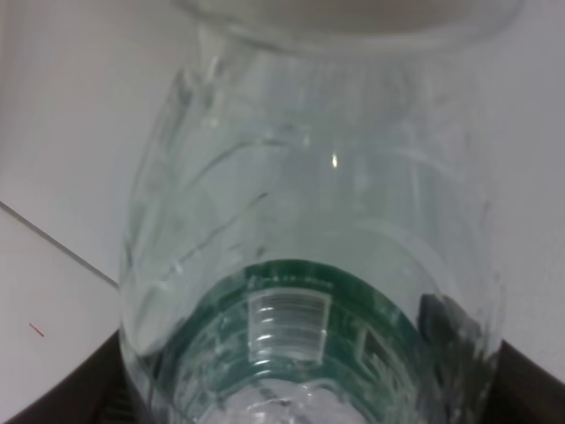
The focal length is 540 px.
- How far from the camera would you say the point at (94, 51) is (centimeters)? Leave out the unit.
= 24.0
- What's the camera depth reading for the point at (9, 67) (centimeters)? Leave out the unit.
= 23.3
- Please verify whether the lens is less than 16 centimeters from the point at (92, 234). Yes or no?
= No
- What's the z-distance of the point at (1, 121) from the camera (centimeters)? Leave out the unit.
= 24.1
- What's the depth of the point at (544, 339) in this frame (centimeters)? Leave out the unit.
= 25.4
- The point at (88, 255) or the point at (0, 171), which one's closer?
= point at (0, 171)
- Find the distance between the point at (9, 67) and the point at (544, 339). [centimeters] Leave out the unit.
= 26.9
